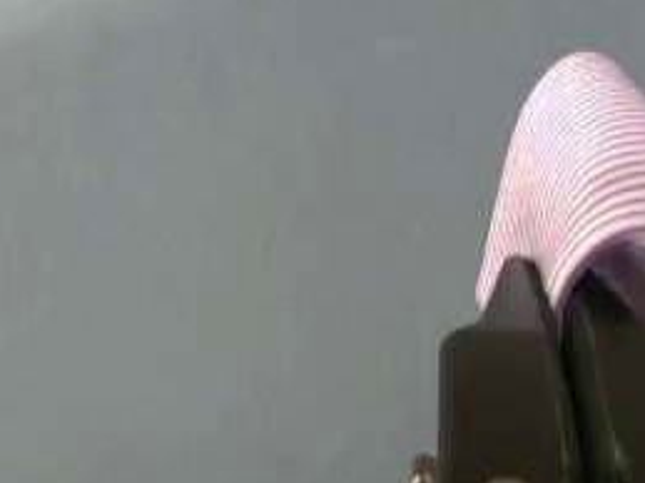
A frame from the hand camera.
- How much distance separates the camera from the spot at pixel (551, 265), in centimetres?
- 13.4 cm
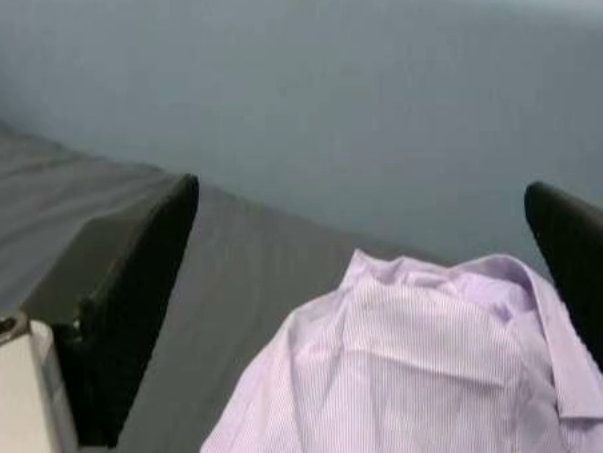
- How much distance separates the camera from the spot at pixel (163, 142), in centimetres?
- 93.2 cm
